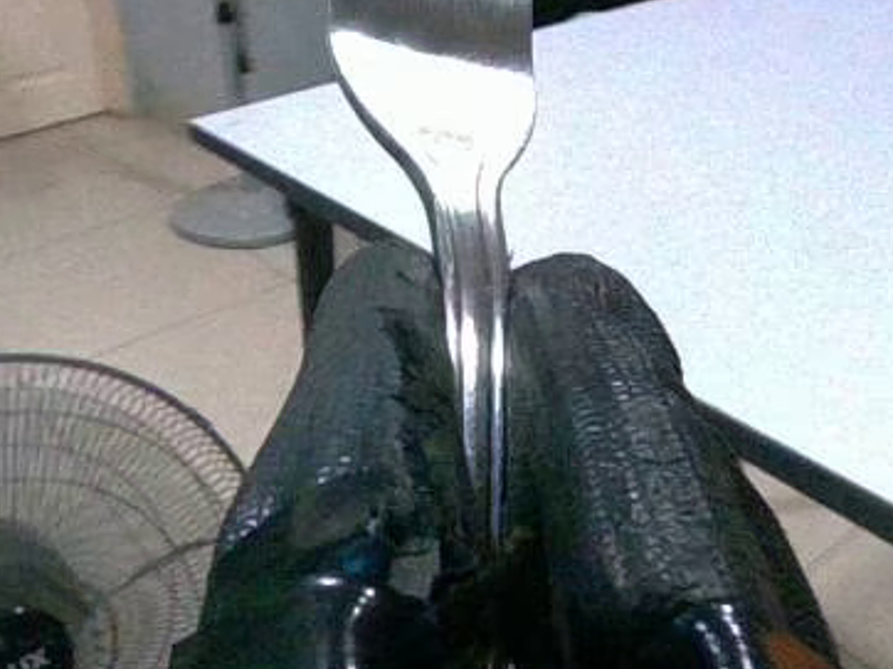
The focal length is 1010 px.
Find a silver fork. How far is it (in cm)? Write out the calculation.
Position in the image: (430, 13)
Edge pixels: (338, 74), (535, 94)
Apparent size = sqrt((535 - 338)^2 + (94 - 74)^2) = 198 px
Actual size: about 2.3 cm
Distance = focal length * actual size / apparent size = 1010 * 2.3 / 198 = 11.7 cm
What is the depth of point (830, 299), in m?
0.44
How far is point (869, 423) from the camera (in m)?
0.37
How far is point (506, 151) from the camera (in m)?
0.11
